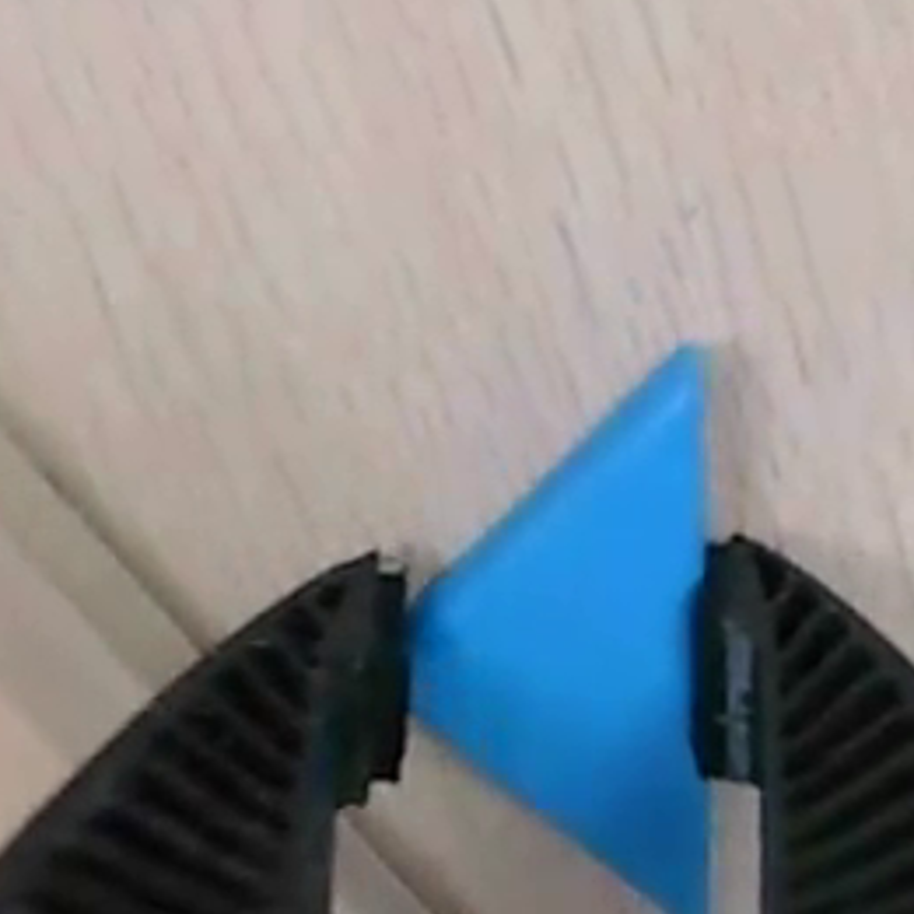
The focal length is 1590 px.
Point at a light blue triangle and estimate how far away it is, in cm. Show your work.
Position in the image: (558, 628)
Endpoints: (414, 641), (691, 639)
Span in the image = sqrt((691 - 414)^2 + (641 - 639)^2) = 277 px
Physical span: about 2.1 cm
Distance = focal length * physical span / span in the image = 1590 * 2.1 / 277 = 12.1 cm
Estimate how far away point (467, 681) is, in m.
0.12
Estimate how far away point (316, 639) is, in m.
0.11
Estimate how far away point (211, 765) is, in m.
0.10
